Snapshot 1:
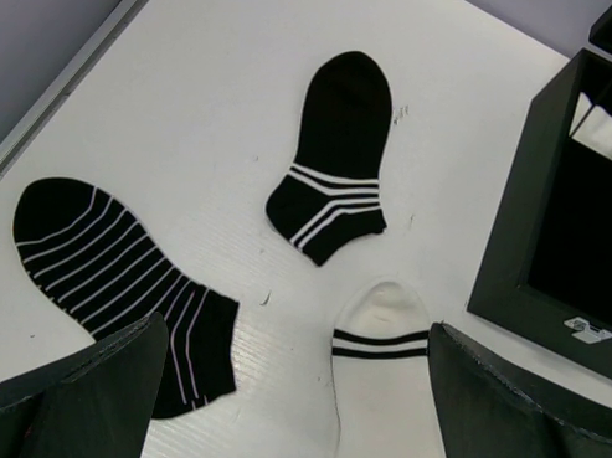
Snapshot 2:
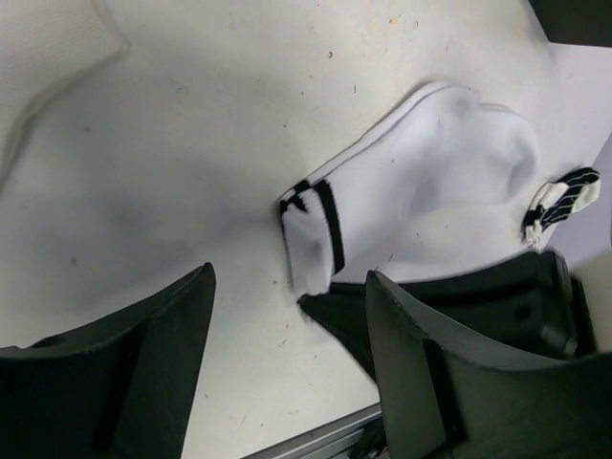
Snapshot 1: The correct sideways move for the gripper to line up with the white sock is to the right.
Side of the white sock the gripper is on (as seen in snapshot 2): left
